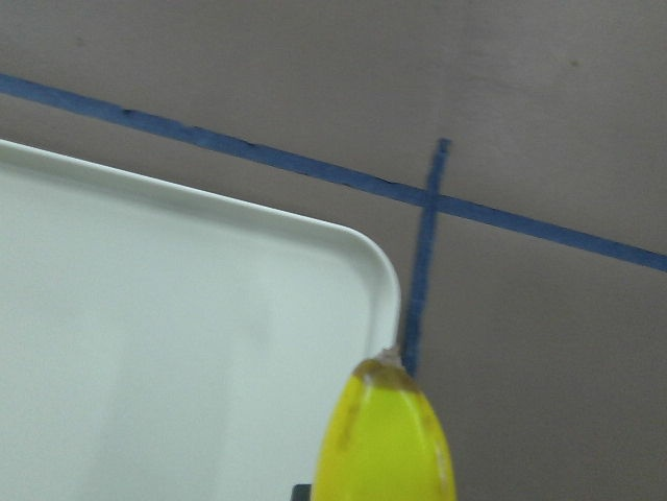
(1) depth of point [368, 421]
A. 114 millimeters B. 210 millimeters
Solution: A
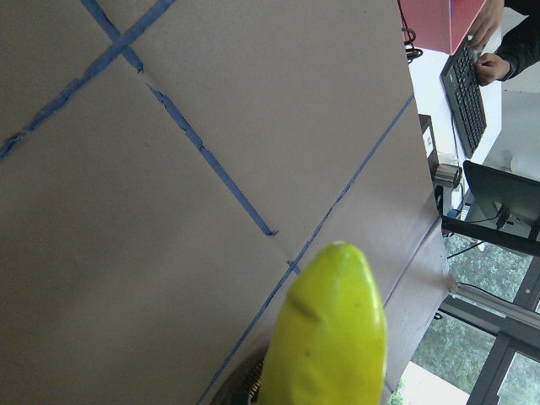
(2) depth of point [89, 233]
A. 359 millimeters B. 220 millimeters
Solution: A
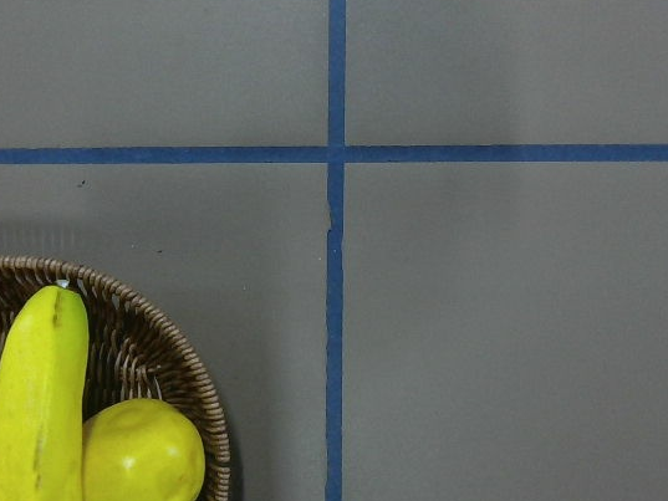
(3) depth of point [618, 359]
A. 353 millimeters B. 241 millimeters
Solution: A
